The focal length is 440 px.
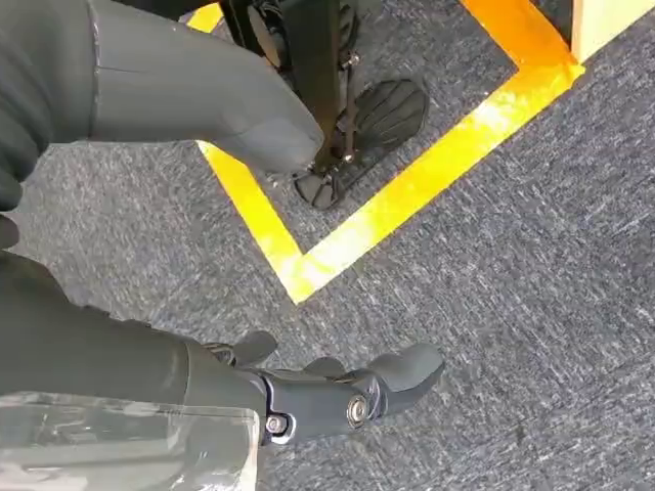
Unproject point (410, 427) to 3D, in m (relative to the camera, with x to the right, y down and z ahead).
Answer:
(0.121, 0.264, 0.639)

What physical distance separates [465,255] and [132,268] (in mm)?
668

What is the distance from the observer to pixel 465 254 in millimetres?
617

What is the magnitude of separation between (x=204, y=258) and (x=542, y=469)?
631mm

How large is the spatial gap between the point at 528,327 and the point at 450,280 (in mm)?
116

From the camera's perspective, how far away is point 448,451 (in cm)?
61.3

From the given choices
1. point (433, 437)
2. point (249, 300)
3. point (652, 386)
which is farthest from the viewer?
point (249, 300)

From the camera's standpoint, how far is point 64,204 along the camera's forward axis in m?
1.029

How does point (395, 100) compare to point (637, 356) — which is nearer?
point (637, 356)

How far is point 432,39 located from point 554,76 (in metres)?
0.178

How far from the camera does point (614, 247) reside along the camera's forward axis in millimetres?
537

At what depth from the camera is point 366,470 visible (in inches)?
26.17

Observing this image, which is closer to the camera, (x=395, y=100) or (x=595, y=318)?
(x=595, y=318)

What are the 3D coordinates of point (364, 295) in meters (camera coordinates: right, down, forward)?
(0.057, 0.077, 0.683)

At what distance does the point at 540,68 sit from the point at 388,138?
0.218 meters

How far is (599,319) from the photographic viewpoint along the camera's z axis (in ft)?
1.777

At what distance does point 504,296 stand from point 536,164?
0.179m

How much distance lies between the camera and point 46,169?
1066 millimetres

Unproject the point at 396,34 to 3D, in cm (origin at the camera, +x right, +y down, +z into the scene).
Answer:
(10.5, -32.0, 67.1)

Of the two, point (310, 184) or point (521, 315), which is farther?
point (310, 184)

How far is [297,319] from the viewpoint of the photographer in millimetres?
734

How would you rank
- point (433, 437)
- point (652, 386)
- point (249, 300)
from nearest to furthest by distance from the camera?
point (652, 386) < point (433, 437) < point (249, 300)

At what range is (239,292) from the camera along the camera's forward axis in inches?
31.06
